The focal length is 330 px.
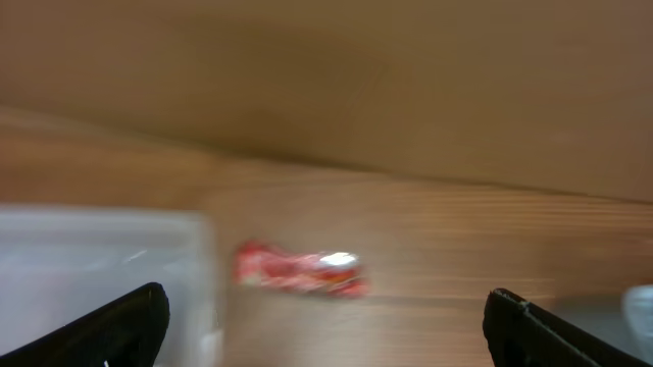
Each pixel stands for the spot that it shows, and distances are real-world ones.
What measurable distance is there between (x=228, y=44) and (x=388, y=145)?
21.1 cm

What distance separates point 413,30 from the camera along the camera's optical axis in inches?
9.93

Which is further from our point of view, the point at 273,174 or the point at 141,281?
the point at 273,174

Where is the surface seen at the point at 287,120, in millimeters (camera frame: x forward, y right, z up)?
(365, -45, 71)

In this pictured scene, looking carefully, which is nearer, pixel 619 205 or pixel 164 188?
pixel 164 188

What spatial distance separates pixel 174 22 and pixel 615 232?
0.619 metres

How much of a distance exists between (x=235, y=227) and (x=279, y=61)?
0.646ft

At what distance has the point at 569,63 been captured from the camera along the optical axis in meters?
0.272

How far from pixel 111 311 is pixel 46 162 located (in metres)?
0.418

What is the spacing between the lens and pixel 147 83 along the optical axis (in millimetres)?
322

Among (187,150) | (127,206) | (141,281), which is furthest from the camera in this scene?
(187,150)

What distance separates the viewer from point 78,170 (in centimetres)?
38.3

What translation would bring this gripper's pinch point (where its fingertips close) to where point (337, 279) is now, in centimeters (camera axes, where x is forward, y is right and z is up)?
(28.6, 1.2, -7.5)

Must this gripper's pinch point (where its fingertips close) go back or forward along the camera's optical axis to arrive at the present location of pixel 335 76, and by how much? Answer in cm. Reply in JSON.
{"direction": "forward", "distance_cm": 20.6}

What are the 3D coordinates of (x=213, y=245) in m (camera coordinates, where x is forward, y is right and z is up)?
(0.373, -0.128, -0.068)

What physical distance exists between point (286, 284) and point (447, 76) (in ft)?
0.880

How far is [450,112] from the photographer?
13.24 inches

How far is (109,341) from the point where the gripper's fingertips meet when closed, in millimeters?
52

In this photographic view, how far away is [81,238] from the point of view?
32.3 centimetres

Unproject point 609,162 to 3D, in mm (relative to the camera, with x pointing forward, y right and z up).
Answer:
(405, 348, 28)

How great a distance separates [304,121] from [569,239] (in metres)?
0.406

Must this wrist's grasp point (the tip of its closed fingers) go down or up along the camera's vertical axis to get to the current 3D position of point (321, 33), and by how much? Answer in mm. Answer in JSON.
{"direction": "up", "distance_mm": 153}

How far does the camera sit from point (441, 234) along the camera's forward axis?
429 mm

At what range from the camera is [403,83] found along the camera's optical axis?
0.303 meters

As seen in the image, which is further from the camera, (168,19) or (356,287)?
(356,287)

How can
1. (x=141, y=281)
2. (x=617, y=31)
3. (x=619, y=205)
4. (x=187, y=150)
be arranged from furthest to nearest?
1. (x=619, y=205)
2. (x=187, y=150)
3. (x=141, y=281)
4. (x=617, y=31)

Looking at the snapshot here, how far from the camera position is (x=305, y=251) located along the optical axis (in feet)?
1.276
